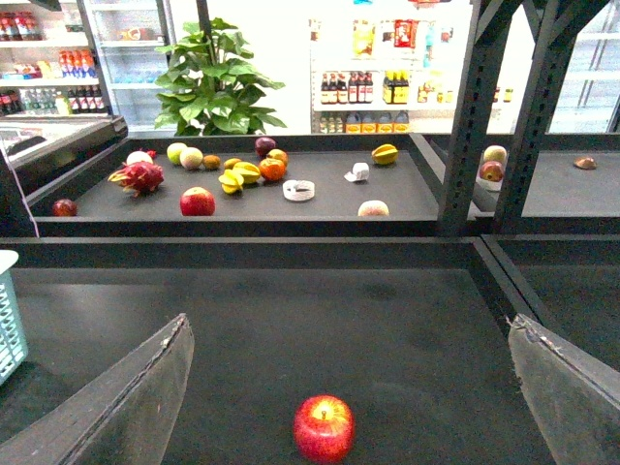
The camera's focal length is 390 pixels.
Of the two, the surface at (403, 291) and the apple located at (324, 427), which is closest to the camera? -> the apple located at (324, 427)
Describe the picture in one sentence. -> A gripper faces a dark store display with a red apple in the front section, assorted fruit behind it, and a leafy plant and shelves of bottles in the background.
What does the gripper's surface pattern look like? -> fine grey woven, carbon-fiber-like pattern
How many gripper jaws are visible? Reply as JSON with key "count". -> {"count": 2}
